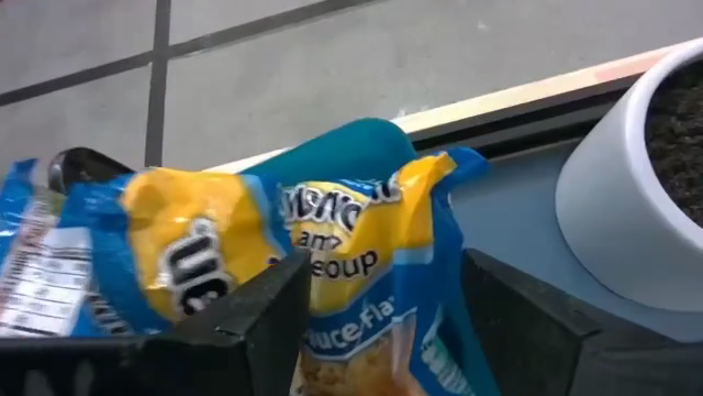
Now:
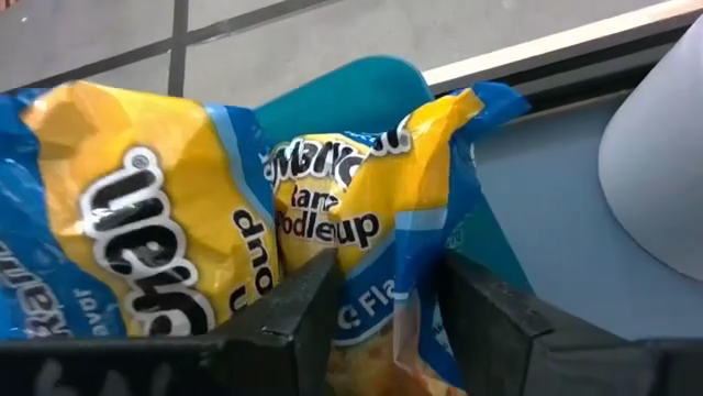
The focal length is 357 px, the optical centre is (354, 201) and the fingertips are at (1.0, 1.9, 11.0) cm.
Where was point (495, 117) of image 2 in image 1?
[466, 173]
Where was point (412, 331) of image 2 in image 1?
[405, 349]
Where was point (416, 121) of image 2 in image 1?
[404, 177]
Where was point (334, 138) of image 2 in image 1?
[333, 187]
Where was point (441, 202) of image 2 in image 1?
[427, 241]
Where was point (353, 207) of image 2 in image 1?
[358, 246]
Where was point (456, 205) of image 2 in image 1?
[440, 243]
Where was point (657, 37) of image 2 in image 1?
[591, 100]
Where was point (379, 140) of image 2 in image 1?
[374, 191]
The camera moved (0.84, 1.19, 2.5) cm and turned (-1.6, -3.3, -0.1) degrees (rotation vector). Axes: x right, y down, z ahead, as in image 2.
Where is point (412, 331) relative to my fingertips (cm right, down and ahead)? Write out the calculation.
Same point in image 1: (405, 349)
Lens distortion: small, but the point shifts too little to triangulate reliably
Depth by eye ≈ 9.6 cm
Right of the camera = (x - centre x) · depth / focal length = (412 - 354) · 9.6 / 357 = 1.6 cm
Down from the camera = (y - centre y) · depth / focal length = (331 - 201) · 9.6 / 357 = 3.5 cm
Offset = (right, down, depth) - fingertips = (1.6, 3.5, 9.6) - (1.0, 1.9, 11.0) = (0.6, 1.6, -1.4) cm
Would the fingertips close on that exact spot? maybe
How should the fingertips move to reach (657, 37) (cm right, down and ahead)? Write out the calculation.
Same point in image 1: (591, 100)
Lens distortion: small
With the camera's turn undone = (591, 100) rotated by (1.6, 3.3, 0.1) degrees = (624, 85)
Disparity in y = 85 - 37 = 48 px
Pixels from centre = 85 - 201 = -116 px
Depth = (focal length · move down - pixels from centre · move ahead) / disparity = (357 · 1.19 - (-116) · 2.5) / 48 = (424.83 - (-290)) / 48 = 714.83 / 48 = 14.9 cm
Right of the camera ≈ 12.8 cm
Down from the camera ≈ -6.9 cm
Offset = (right, down, depth) - fingertips = (12.8, -6.9, 14.9) - (1.0, 1.9, 11.0) = (11.8, -8.8, 3.9) cm
Would the fingertips close on that exact spot? no
